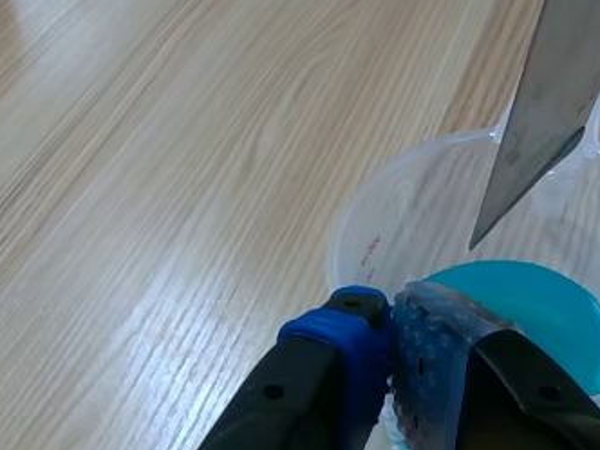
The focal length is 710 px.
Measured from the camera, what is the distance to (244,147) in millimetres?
352

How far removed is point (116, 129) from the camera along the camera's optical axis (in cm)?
37.8

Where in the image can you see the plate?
[591, 20]

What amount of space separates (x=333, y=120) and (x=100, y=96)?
0.440 ft

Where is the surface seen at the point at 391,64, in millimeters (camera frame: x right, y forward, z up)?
(48, 377, 83)

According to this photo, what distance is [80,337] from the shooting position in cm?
29.1

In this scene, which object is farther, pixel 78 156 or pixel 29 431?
pixel 78 156

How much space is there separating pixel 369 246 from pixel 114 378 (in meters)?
0.125

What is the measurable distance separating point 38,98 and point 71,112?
1.09 inches

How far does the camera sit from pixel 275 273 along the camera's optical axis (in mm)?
296

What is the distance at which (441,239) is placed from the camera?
0.232 m

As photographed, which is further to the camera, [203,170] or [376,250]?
[203,170]

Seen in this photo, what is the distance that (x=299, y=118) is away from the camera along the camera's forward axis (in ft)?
1.181

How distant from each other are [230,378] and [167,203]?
103mm

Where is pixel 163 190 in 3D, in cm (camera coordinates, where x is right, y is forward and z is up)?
(-6.4, 34.1, 1.6)

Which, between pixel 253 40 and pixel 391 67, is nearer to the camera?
pixel 391 67

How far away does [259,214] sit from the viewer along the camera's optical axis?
12.62 inches

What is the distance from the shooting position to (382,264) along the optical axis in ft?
0.715
